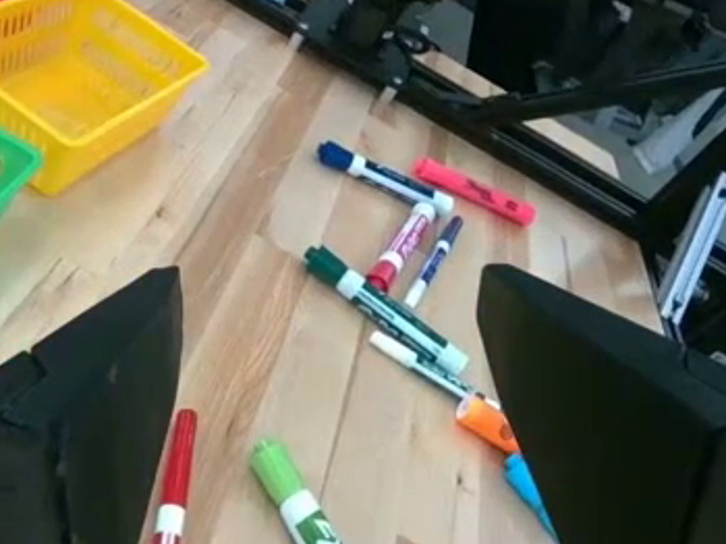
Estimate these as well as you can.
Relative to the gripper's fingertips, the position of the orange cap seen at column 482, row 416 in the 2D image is lower.
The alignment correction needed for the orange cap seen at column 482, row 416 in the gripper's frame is 4.4 in to the right and 8.3 in down.
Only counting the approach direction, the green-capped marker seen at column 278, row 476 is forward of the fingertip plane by 5.8 in.
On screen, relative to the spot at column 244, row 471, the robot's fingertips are higher.
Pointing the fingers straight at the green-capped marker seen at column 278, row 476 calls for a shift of 0.4 in to the left and 7.0 in down.
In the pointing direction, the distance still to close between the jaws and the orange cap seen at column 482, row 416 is 9.1 in.
